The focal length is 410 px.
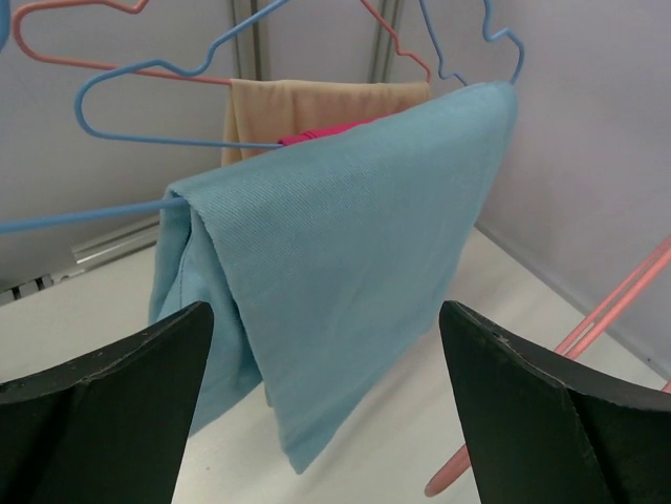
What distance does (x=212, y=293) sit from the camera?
19.8 centimetres

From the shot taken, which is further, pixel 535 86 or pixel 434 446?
pixel 535 86

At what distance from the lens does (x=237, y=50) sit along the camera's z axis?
54.7 centimetres

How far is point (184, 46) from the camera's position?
53.5 centimetres

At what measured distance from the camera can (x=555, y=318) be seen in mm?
604

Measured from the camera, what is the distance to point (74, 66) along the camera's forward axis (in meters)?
0.479

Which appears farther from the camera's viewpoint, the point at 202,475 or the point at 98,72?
the point at 98,72

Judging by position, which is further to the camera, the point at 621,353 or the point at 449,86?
the point at 449,86

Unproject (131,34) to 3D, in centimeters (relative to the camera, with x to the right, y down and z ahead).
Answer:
(-24.6, -26.7, 49.1)

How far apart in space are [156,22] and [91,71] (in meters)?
0.099

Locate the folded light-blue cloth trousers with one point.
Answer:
[347,240]

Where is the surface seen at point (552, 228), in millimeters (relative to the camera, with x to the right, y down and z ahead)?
(337, -42, 636)

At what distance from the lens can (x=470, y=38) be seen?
0.619m

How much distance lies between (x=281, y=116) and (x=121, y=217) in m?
0.379

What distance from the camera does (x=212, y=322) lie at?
154 millimetres

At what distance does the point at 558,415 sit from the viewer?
0.242ft

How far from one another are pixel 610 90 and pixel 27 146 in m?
0.723

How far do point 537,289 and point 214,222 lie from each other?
59.8cm
